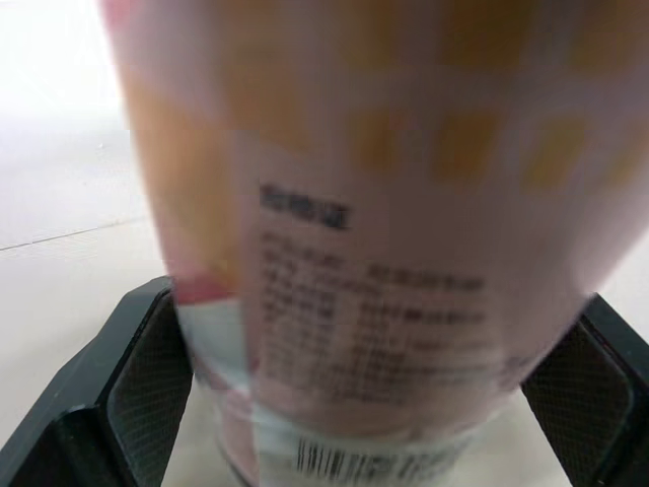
Question: How much is the distance from the surface at column 215, row 57 to the surface at column 144, row 367?
A: 5 centimeters
B: 1 centimeter
C: 2 centimeters
Answer: A

Question: I want to know how far the surface at column 575, row 190 is from the camera.
A: 7 centimeters
B: 14 centimeters
C: 10 centimeters
Answer: A

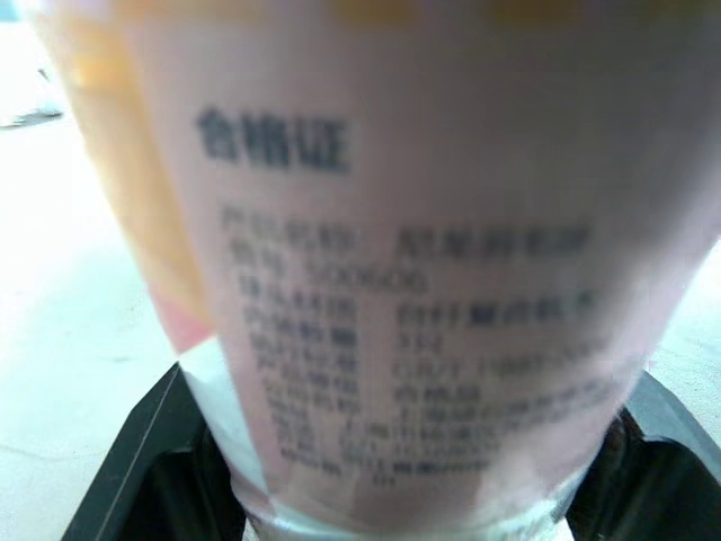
Question: How much is the distance from the surface at column 42, row 352 to the surface at column 521, row 173?
A: 7 centimeters
B: 14 centimeters
Answer: B

Question: I want to know how far the surface at column 161, row 397 is from the camera.
A: 11 centimeters
B: 7 centimeters
C: 18 centimeters
Answer: B

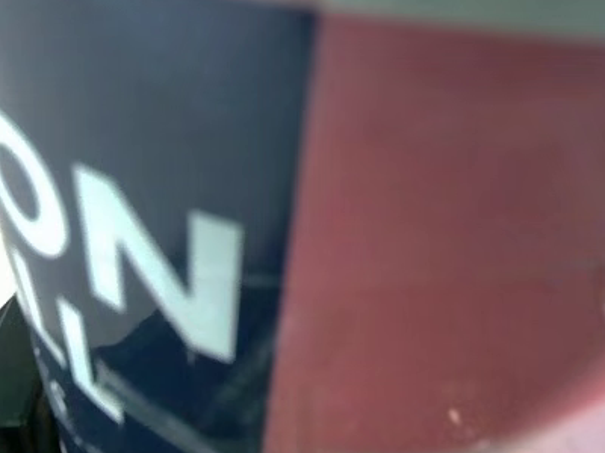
Question: I want to know how far the surface at column 180, row 117 is from the camera.
A: 19 centimeters
B: 9 centimeters
C: 4 centimeters
D: 41 centimeters
Answer: C

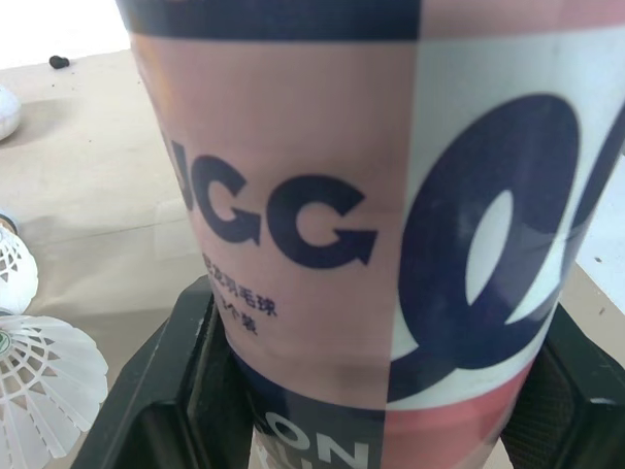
Question: I want to know how far the surface at column 177, row 218 is from the camera.
A: 25 centimeters
B: 18 centimeters
C: 36 centimeters
Answer: A

